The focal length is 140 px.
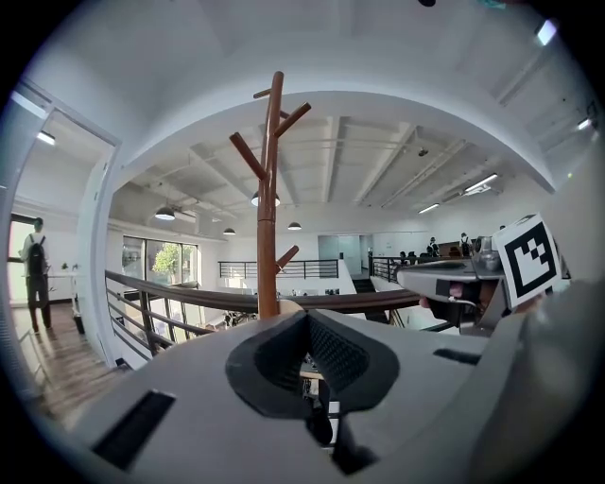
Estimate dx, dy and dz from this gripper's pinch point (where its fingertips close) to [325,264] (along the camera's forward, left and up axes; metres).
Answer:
(6.595, -1.025, -1.034)

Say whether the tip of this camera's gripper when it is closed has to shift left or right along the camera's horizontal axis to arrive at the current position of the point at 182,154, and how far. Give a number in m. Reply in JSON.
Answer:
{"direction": "left", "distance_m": 2.775}

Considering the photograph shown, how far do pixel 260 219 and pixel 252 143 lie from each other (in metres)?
3.55

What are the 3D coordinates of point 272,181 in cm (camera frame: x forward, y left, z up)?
(24.9, 5.8, 11.0)

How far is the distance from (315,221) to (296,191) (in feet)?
6.03

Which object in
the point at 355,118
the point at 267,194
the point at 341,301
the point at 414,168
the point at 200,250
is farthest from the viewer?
the point at 200,250

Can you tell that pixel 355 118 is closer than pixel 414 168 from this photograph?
Yes

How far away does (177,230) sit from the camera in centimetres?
421.6

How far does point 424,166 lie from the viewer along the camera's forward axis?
11.122 ft

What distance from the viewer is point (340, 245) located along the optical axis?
710.3 cm

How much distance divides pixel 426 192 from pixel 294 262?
673.7 cm

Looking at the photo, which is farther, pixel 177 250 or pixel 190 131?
pixel 177 250

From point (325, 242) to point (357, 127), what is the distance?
527.3 centimetres

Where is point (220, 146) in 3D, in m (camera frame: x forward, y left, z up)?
(2.674, 1.926, 2.192)

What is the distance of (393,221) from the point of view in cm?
631.3

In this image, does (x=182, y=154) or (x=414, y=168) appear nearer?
(x=182, y=154)

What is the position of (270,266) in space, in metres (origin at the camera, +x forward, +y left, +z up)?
(0.232, 0.055, -0.041)

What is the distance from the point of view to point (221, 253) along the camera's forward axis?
280.90 inches

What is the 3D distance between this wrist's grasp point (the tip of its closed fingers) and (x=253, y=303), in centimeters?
75.8

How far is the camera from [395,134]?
256.2 cm

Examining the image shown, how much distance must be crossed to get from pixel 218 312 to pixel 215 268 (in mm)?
2321

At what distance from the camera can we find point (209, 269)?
21.990 feet

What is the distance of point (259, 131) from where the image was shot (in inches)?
94.70

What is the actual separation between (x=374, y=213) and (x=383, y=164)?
10.802 feet

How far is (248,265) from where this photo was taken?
701.2 centimetres

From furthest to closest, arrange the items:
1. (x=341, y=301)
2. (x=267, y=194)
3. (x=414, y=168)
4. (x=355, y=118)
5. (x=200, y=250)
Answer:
(x=200, y=250) → (x=414, y=168) → (x=355, y=118) → (x=341, y=301) → (x=267, y=194)

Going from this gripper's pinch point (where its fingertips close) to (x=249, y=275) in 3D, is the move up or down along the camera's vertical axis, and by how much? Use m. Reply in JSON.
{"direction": "down", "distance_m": 1.701}
